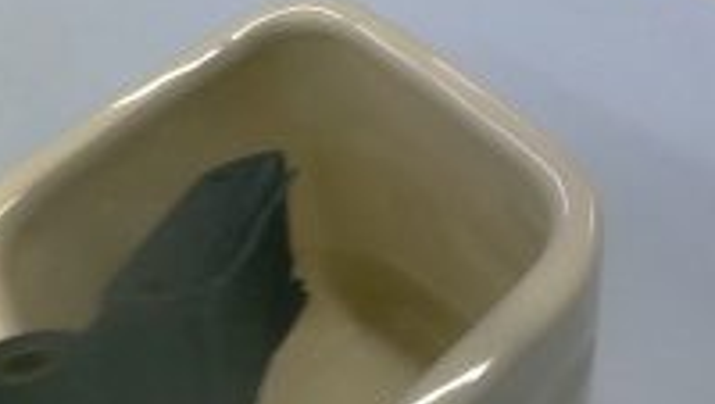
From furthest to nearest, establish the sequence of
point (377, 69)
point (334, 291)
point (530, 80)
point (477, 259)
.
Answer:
point (530, 80), point (334, 291), point (477, 259), point (377, 69)

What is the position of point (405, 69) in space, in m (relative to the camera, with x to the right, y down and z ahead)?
(0.008, -0.022, 0.130)

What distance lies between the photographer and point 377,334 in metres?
0.220

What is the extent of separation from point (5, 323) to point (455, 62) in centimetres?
18.5

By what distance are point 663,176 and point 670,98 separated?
0.031 metres

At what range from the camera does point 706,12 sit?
258 mm

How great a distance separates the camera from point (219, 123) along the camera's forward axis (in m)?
0.149

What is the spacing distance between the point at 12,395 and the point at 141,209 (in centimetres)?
8.5

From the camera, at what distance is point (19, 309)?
0.128 m

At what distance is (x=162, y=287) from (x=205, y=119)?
7.7 centimetres

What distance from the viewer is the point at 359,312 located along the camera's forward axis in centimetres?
22.3

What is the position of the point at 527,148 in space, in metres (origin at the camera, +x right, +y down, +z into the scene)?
(0.026, -0.008, 0.115)

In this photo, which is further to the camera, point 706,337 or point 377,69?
point 706,337

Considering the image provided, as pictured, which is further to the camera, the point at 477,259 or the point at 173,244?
the point at 477,259

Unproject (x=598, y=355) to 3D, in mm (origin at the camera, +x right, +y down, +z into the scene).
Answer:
(65, 41, 204)

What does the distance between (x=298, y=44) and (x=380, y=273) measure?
3.30 inches

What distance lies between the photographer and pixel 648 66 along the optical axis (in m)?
0.251

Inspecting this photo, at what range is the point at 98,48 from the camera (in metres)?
0.310

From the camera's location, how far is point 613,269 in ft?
0.707

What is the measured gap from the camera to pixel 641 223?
221mm

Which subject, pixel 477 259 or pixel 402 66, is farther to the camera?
pixel 477 259

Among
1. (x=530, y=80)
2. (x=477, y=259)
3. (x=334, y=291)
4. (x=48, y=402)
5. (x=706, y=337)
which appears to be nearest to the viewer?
(x=48, y=402)

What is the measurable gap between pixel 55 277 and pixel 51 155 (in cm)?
2.2
